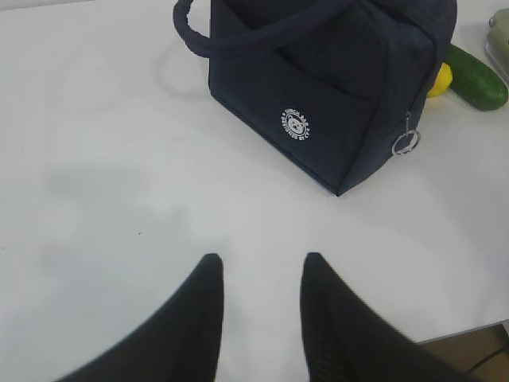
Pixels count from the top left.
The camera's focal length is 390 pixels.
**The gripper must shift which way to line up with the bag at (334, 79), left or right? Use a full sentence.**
To line up with the bag at (334, 79), the gripper must shift right.

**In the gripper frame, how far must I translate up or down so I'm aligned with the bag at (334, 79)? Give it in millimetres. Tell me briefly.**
It's 37 millimetres up.

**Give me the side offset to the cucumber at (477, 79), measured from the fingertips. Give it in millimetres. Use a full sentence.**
I need to move sideways to line up with the cucumber at (477, 79), and the move is 251 millimetres to the right.

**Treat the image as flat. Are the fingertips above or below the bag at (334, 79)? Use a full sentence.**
The fingertips appear below the bag at (334, 79) in the image.

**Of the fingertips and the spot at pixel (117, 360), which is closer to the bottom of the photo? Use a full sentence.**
The spot at pixel (117, 360) is closer to the bottom edge than the fingertips.

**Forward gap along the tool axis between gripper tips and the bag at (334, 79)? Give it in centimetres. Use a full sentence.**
Counting only the direction the gripper points, the bag at (334, 79) is ahead of the jaw tips by 21.7 centimetres.

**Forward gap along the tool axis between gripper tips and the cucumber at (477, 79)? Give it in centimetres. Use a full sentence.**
The remaining forward travel before the fingers are even with the cucumber at (477, 79) is 36.8 centimetres.

